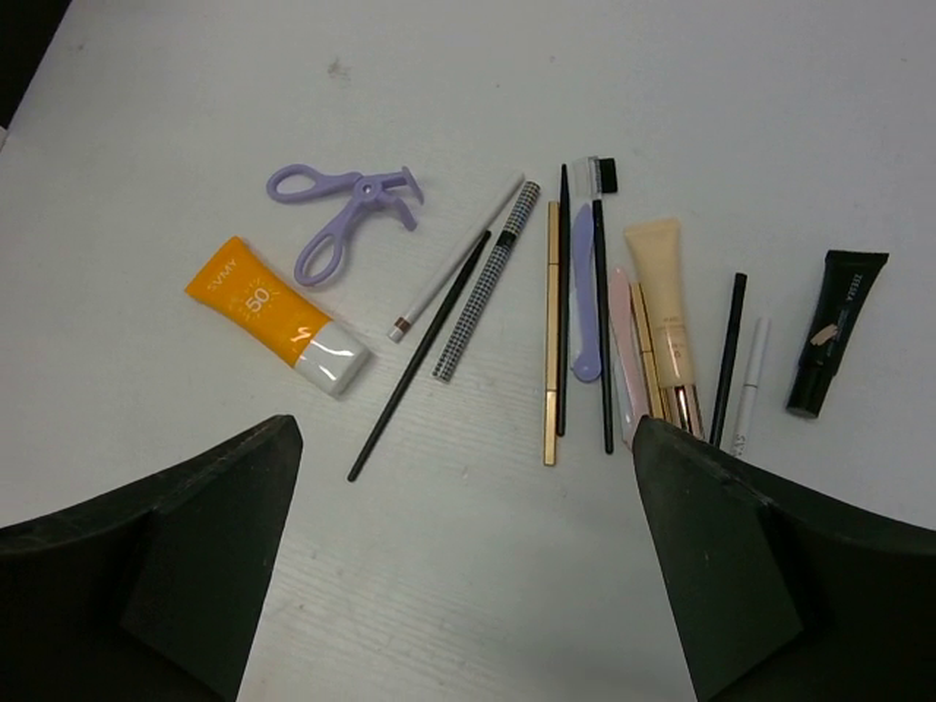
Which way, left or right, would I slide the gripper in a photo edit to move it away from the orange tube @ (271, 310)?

right

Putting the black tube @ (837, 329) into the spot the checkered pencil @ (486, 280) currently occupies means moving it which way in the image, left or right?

left

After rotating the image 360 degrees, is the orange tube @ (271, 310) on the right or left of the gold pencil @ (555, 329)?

left

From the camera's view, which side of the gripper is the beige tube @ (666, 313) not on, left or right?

left

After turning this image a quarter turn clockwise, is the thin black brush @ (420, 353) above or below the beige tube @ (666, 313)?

above

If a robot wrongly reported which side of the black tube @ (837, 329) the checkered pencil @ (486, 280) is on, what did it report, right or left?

right

